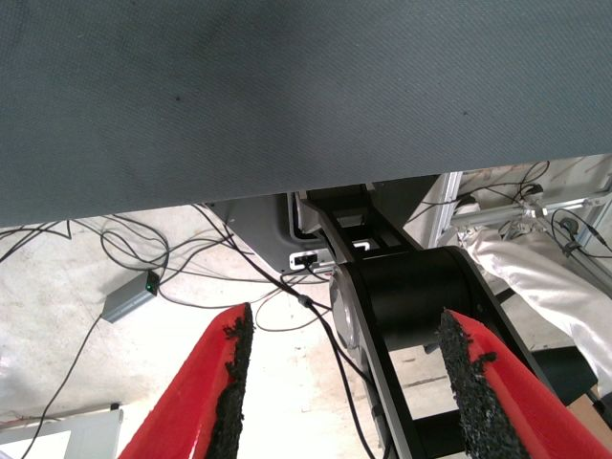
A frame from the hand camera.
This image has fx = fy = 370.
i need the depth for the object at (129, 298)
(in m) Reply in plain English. 1.31 meters or so.
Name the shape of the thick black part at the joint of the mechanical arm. Cylindrical
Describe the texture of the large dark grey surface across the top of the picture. Fine, fabric-like weave
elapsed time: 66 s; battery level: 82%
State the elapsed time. 66 s
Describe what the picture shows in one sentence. Two red gripper fingers with black pads reach toward a black jointed mechanical arm below a dark grey surface, with loose cables and a small grey box on a pale, stained background.
